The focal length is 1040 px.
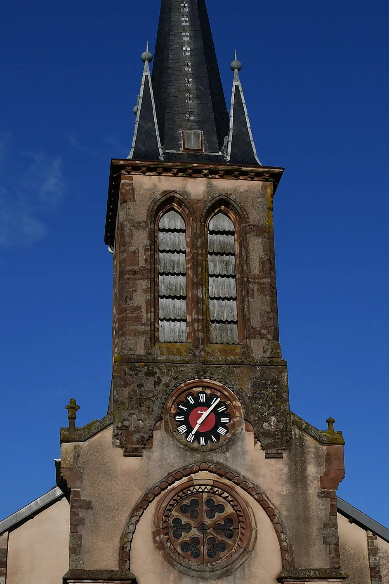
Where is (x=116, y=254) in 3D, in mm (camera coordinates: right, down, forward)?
(-1903, -918, 25246)

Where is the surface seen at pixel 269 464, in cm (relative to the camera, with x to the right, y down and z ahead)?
(164, 378, 2254)

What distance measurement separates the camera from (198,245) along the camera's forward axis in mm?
24945

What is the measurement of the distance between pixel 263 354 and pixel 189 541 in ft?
15.5

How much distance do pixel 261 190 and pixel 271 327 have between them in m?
3.66

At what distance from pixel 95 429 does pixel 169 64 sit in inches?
429

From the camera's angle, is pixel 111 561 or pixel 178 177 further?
pixel 178 177

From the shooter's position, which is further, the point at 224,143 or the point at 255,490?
the point at 224,143

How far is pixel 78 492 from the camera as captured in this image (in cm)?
2166

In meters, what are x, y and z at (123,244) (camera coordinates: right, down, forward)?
(-1.69, -1.11, 24.70)

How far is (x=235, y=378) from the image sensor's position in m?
23.4

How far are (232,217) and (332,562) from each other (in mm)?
8676

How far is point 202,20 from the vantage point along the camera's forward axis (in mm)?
29301

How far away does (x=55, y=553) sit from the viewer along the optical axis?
2183cm

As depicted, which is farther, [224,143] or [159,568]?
[224,143]

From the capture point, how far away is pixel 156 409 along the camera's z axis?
2274 cm

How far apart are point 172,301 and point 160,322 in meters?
0.61

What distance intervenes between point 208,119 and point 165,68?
229cm

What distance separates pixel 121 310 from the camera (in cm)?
2406

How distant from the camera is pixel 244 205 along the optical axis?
25.5 metres

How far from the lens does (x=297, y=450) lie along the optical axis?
22676 mm
